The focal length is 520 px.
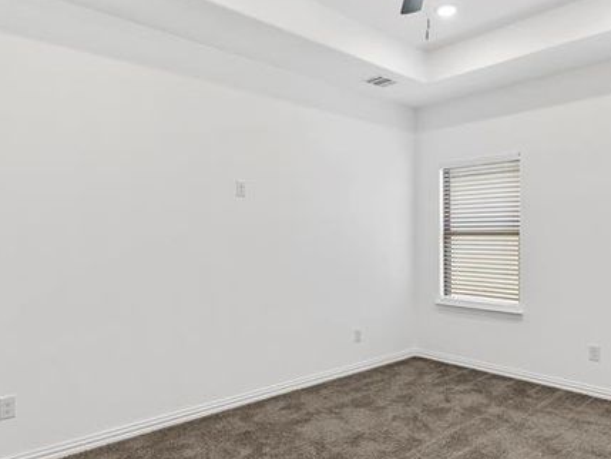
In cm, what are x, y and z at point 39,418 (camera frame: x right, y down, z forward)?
(-154, 110, 314)

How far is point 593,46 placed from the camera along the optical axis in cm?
370

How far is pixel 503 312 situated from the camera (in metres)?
4.69

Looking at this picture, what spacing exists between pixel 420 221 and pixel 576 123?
73.1 inches

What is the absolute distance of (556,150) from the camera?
4.32 m

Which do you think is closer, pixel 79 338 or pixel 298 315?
pixel 79 338

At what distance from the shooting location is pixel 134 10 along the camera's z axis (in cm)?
334

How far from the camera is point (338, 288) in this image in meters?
4.78

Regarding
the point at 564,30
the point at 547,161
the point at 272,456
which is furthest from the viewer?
the point at 547,161

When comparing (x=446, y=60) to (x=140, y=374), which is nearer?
(x=140, y=374)

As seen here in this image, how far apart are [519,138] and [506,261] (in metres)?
1.14

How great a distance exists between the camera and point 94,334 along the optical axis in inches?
132

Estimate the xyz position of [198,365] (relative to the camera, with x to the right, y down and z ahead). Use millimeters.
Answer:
(-754, 982, 3810)

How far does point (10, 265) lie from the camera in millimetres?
3050

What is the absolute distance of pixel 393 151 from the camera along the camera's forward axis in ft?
17.6

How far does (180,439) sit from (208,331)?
2.56ft

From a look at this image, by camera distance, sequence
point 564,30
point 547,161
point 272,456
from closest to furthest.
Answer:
point 272,456 → point 564,30 → point 547,161

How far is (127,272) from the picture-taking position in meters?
3.49

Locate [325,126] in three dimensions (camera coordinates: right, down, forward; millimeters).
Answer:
(200, -938, 4704)

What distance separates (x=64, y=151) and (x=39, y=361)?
4.10ft

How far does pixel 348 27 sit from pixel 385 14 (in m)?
0.30

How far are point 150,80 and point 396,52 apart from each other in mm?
2084
